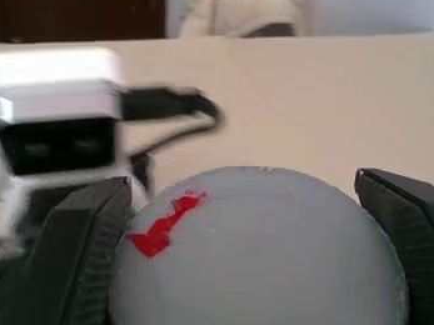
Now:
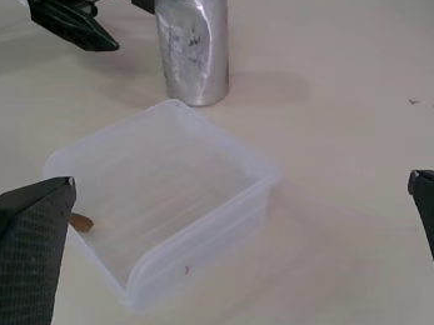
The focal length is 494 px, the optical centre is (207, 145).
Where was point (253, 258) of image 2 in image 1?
out of view
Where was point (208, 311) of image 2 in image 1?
out of view
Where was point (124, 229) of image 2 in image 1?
out of view
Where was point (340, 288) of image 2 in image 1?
out of view
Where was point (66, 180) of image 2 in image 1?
on the gripper
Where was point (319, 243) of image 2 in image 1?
out of view
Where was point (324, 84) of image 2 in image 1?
out of view
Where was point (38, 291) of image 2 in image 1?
on the gripper
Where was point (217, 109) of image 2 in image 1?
out of view
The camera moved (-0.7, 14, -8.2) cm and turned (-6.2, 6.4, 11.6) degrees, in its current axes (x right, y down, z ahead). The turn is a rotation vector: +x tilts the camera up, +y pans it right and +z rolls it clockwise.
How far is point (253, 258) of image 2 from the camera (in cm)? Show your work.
In image 1: out of view, so can't triangulate
Depth by eye ≈ 27.4 cm
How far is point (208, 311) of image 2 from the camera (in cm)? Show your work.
In image 1: out of view, so can't triangulate
Depth by eye ≈ 24.8 cm
